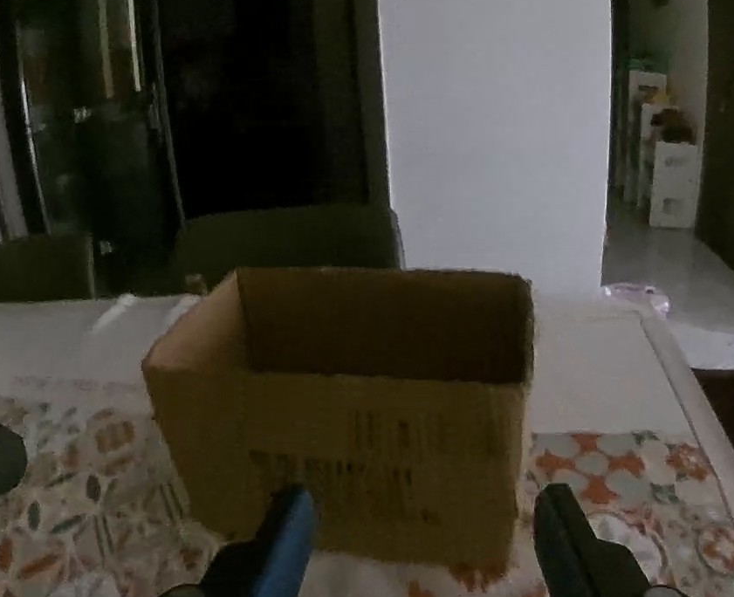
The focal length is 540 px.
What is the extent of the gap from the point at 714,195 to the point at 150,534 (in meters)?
3.382

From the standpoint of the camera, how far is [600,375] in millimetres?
502

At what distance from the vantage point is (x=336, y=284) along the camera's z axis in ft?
1.337

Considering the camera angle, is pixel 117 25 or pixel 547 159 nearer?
pixel 547 159

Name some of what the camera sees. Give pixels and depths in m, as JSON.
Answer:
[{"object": "floral tablecloth", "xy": [661, 492], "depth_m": 0.347}, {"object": "dining table", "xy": [600, 351], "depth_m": 0.544}]

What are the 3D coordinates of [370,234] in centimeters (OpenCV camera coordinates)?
(0.4, -9.2, 76.9)

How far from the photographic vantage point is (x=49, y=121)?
1.674 metres

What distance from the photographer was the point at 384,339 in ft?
1.364

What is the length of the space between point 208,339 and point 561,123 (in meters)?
1.190

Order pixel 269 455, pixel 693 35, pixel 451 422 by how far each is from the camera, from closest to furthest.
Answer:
pixel 451 422
pixel 269 455
pixel 693 35

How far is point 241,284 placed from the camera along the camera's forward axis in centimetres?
42.9

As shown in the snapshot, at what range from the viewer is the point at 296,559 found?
0.332 ft

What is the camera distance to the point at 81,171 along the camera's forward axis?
1.740 m

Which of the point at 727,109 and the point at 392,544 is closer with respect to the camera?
the point at 392,544

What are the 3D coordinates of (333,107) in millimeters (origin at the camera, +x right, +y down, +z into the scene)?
(-107, -569, 1539)

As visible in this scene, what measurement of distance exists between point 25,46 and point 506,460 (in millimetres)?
2147

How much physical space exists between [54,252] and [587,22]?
131.2 centimetres

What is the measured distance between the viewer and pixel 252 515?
342mm
